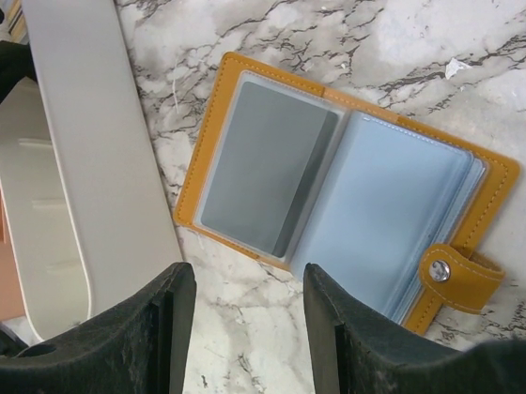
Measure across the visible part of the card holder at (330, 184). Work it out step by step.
True span: about 15.2 cm
Edge pixels: (199, 141), (474, 249)
Span in pixels = sqrt((474 - 199)^2 + (249 - 141)^2) = 295 px
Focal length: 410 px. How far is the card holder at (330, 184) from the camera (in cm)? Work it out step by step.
Depth = focal length * true span / span in pixels = 410 * 15.2 / 295 = 21.1 cm
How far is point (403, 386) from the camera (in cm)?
4.6
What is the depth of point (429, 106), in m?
0.190
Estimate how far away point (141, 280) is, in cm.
27.2
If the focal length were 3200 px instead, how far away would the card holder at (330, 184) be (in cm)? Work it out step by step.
Depth = focal length * true span / span in pixels = 3200 * 15.2 / 295 = 164.9 cm
